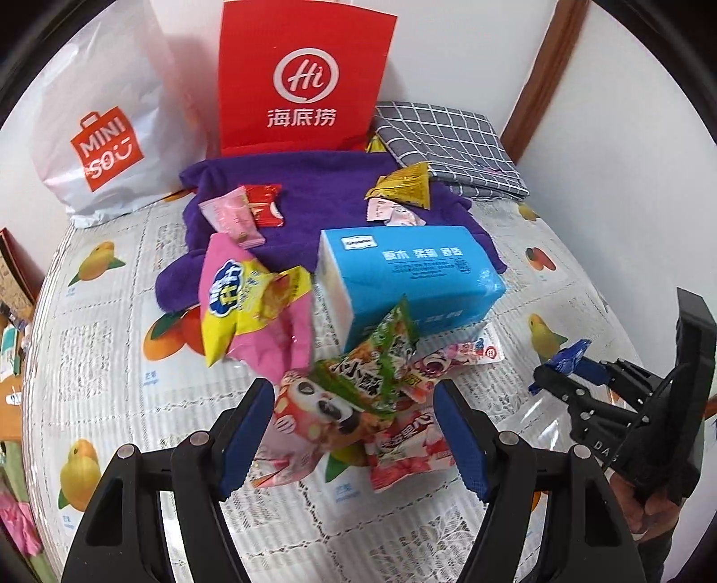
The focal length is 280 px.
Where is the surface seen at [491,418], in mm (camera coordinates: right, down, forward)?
(119, 92, 205)

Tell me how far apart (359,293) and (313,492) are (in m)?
0.140

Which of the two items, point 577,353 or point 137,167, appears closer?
point 577,353

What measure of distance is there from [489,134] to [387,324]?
598 mm

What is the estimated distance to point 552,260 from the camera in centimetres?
38.3

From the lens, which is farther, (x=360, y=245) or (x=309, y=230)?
(x=309, y=230)

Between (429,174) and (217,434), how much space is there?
0.390 m

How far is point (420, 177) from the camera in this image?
0.321m

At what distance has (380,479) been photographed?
14.6cm

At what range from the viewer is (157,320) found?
0.200 meters

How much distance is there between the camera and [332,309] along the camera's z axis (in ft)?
0.739

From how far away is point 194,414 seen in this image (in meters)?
0.168

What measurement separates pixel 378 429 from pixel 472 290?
0.132 m

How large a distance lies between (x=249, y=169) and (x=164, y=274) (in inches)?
8.23

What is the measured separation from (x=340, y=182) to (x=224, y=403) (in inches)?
12.66

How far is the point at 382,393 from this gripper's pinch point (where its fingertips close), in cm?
5.1

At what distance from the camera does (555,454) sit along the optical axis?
0.063 m

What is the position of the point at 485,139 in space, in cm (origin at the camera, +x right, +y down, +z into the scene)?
(29.8, -38.8, 48.1)

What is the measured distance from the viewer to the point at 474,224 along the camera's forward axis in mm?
317

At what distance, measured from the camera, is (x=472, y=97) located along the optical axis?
44.5cm

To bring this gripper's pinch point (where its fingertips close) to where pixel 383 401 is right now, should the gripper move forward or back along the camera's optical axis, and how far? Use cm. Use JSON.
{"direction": "forward", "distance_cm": 4.4}

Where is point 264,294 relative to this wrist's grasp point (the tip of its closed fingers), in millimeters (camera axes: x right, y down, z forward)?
(-58, -46, 41)

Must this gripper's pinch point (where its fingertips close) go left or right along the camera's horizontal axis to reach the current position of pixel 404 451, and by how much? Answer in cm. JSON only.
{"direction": "right", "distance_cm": 3.2}

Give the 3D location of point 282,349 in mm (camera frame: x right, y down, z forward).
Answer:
(-50, 26, 186)

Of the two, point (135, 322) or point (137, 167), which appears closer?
point (135, 322)

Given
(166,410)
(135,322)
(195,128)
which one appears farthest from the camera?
(195,128)

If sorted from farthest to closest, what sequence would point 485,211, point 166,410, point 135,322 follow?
point 485,211 > point 135,322 > point 166,410
